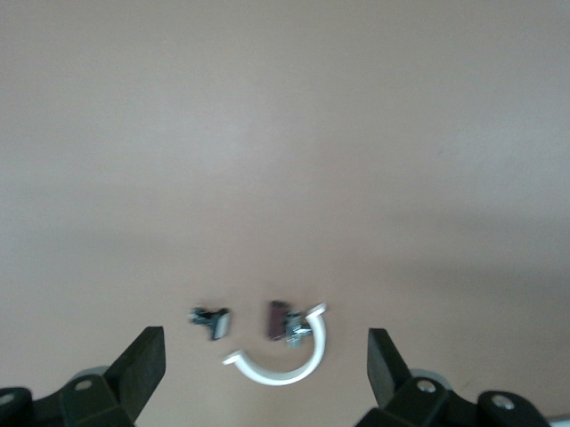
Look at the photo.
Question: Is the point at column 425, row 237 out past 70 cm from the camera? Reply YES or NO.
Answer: NO

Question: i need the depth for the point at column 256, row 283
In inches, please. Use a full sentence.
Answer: The point at column 256, row 283 sits 23.3 in from the camera.

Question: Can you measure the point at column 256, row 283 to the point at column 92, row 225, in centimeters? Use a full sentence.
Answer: The distance from the point at column 256, row 283 to the point at column 92, row 225 is 31.9 cm.

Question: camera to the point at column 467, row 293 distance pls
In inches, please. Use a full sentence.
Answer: From where the picture was taken, the point at column 467, row 293 is about 21.4 in away.

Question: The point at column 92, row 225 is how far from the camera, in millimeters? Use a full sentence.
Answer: The point at column 92, row 225 has a depth from the camera of 623 mm.

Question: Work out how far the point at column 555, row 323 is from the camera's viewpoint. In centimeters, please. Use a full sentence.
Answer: The camera sees the point at column 555, row 323 at a depth of 53.1 cm.

